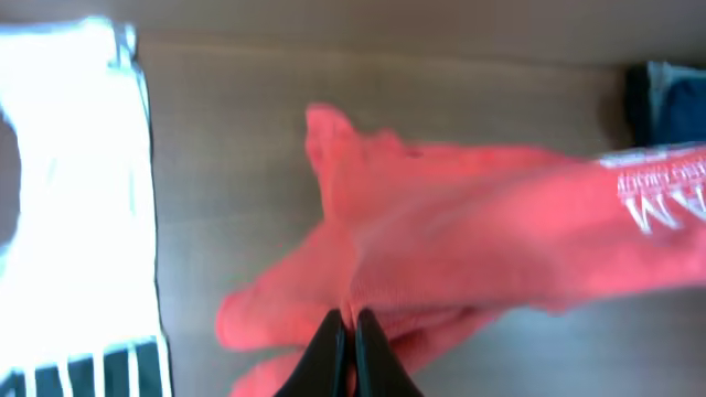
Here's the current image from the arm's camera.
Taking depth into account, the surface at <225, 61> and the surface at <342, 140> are 19.3 cm apart.
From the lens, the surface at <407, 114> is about 51.6 cm away.
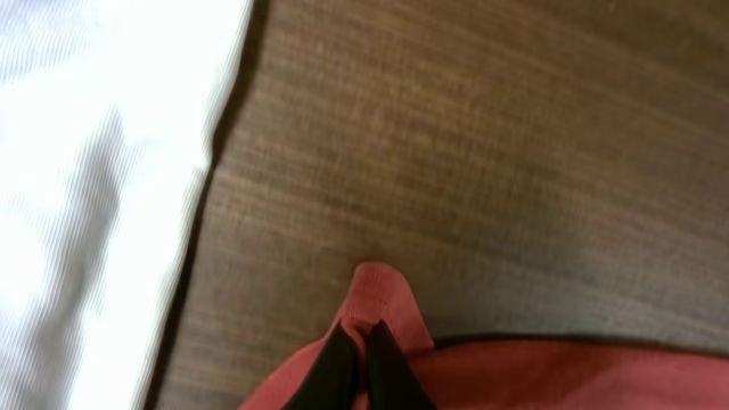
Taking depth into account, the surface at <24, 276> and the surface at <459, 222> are 10.4 cm apart.
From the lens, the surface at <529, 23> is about 10.7 cm away.
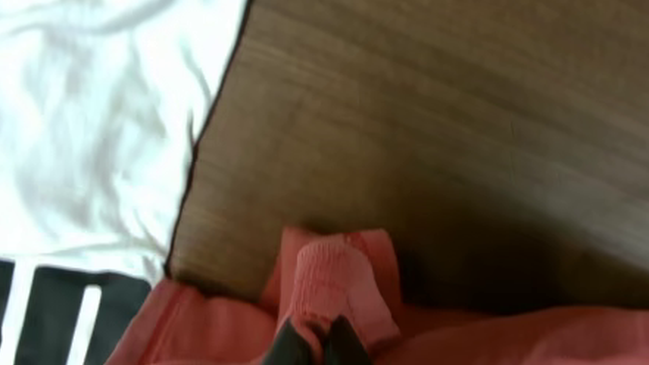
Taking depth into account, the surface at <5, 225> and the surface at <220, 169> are 8.9 cm apart.
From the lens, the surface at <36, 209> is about 19.3 cm away.
